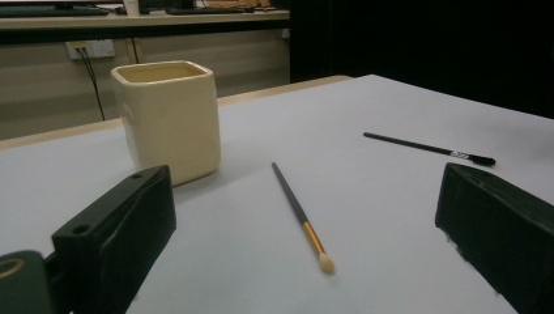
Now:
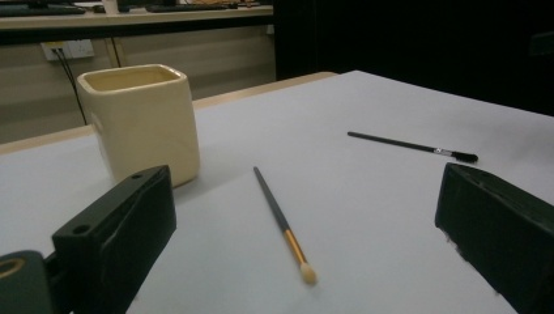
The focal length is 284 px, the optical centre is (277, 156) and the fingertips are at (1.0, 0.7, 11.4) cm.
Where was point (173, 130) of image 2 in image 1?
[198, 123]
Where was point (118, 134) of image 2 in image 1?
[147, 125]
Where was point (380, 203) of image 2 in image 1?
[396, 201]
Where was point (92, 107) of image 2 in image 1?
[125, 98]
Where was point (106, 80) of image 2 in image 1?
[137, 73]
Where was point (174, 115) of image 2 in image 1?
[200, 109]
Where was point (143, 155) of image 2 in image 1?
[169, 146]
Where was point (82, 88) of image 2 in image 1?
[116, 80]
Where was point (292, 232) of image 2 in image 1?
[310, 224]
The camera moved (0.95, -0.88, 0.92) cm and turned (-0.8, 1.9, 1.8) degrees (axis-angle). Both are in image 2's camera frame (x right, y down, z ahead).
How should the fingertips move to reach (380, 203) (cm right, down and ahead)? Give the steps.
In image 1: (396, 201)
Lens distortion: small
Corrected for the turn = (396, 201) rotated by (0.8, -1.9, -1.8) degrees = (386, 193)
Parallax in y = 193 - 203 = -10 px
Pixels from centre = 193 - 156 = 37 px
Depth = (focal length * move down - pixels from centre * move ahead) / parallax = (284 * (-0.88) - 37 * 0.92) / (-10) = (-249.92 - 34.04) / (-10) = -283.96 / (-10) = 28.4 cm
Right of the camera = (x - centre x) * depth / focal length = (380 - 277) * 28.4 / 284 = 10.3 cm
Down from the camera = (y - centre y) * depth / focal length = (203 - 156) * 28.4 / 284 = 4.7 cm
Offset = (right, down, depth) - fingertips = (10.3, 4.7, 28.4) - (1.0, 0.7, 11.4) = (9.3, 4.0, 17.0) cm
Would the fingertips close on that exact spot? no
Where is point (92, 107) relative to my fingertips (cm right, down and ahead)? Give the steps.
In image 1: (125, 98)
Lens distortion: small
Corrected for the turn = (125, 98) rotated by (0.8, -1.9, -1.8) degrees = (110, 98)
Parallax in x = 110 - 92 = 18 px
Pixels from centre = 110 - 277 = -167 px
Depth = (focal length * move right - pixels from centre * move ahead) / parallax = (284 * 0.95 - (-167) * 0.92) / 18 = (269.8 - (-153.64)) / 18 = 423.44 / 18 = 23.5 cm
Right of the camera ~ -15.5 cm
Down from the camera ~ -4.1 cm
Offset = (right, down, depth) - fingertips = (-15.5, -4.1, 23.5) - (1.0, 0.7, 11.4) = (-16.5, -4.8, 12.1) cm
Would the fingertips close on that exact spot? no
